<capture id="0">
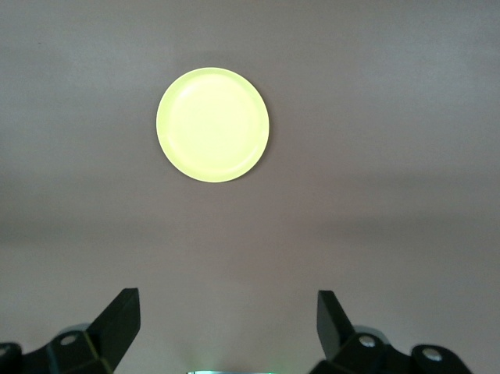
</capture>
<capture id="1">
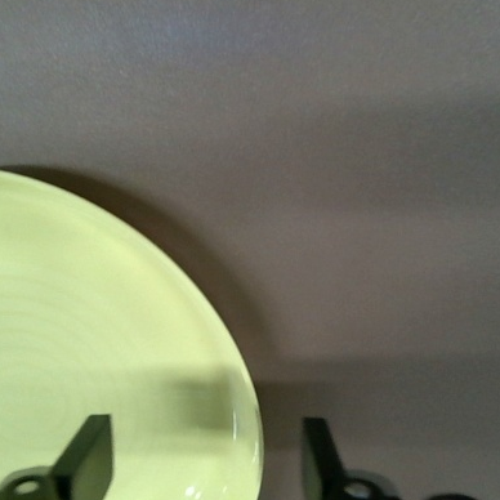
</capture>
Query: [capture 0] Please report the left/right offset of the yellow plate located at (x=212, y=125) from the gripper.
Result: left 5.1 centimeters
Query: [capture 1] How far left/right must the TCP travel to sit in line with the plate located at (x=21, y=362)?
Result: left 6.8 centimeters
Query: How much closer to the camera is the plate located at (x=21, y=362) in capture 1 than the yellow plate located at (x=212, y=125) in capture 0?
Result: 32.6 centimeters
